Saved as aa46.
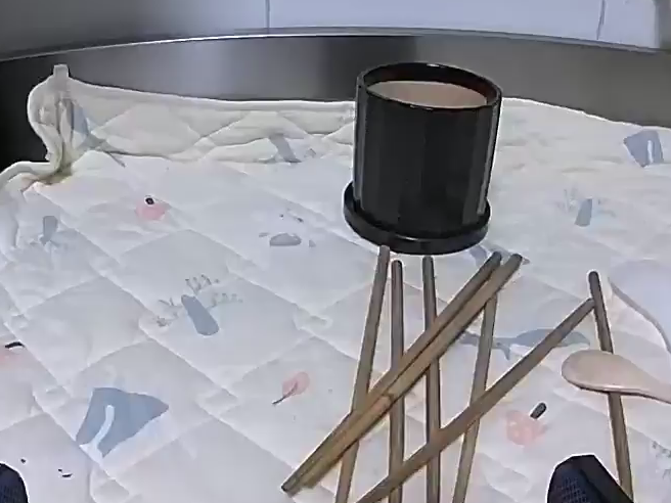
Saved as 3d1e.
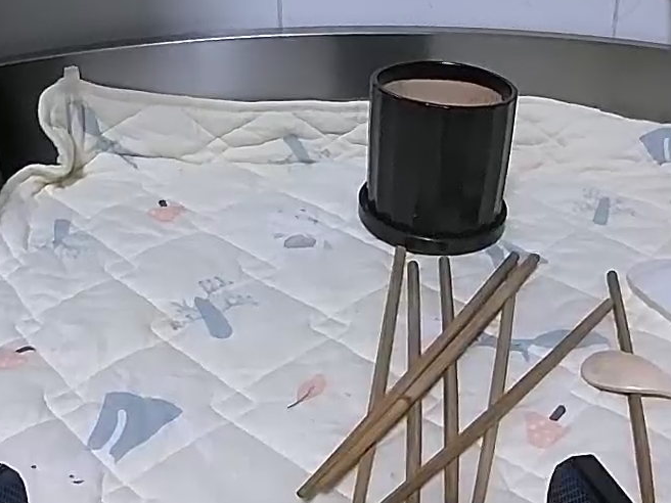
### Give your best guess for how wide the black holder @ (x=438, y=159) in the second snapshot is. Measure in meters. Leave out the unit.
0.098

